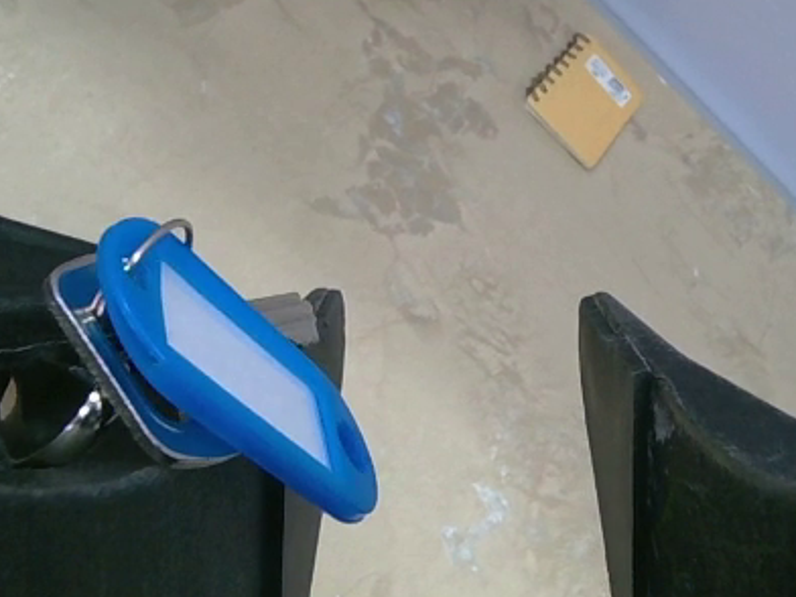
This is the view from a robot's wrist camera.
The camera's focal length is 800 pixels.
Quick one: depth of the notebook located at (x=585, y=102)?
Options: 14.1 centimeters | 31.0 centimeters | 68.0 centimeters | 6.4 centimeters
68.0 centimeters
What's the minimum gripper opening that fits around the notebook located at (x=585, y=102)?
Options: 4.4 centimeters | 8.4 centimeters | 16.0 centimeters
8.4 centimeters
